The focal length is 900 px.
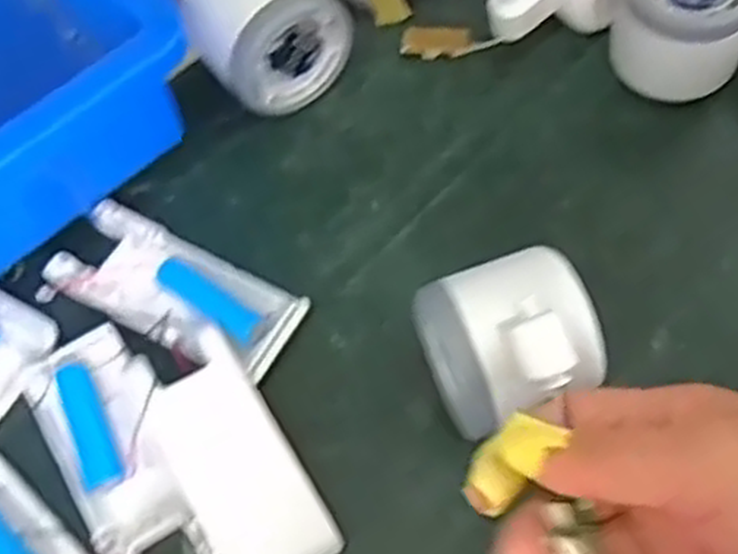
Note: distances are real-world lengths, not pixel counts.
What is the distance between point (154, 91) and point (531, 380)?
0.208 m

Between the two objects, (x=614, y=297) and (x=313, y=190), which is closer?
(x=614, y=297)

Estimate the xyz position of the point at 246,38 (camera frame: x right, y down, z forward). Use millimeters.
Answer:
(-51, -100, 386)

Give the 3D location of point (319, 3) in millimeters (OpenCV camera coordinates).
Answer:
(-21, -117, 391)

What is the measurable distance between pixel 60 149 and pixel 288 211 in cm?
9.6

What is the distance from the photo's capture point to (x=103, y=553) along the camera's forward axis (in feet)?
1.085

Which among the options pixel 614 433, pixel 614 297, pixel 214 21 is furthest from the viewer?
pixel 214 21

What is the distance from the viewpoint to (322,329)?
1.211 feet

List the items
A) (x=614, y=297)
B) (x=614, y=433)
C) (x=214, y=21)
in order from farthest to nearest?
(x=214, y=21) → (x=614, y=297) → (x=614, y=433)

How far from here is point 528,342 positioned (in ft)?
0.918

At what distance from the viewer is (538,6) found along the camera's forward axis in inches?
16.01

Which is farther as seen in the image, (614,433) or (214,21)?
(214,21)

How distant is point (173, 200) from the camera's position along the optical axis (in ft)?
1.342

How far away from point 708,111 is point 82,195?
0.276 m

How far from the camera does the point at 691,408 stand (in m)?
0.252

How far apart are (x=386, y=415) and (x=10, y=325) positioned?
0.513 ft

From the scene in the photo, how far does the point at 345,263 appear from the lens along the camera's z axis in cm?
38.4

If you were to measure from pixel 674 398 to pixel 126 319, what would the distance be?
0.222 m

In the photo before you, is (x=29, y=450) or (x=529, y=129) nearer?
(x=29, y=450)

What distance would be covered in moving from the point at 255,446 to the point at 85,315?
10.3 cm

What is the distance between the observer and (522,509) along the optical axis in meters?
0.261

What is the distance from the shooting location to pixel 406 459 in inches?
13.45

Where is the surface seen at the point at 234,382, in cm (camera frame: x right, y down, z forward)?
(-5.1, 4.0, 35.0)
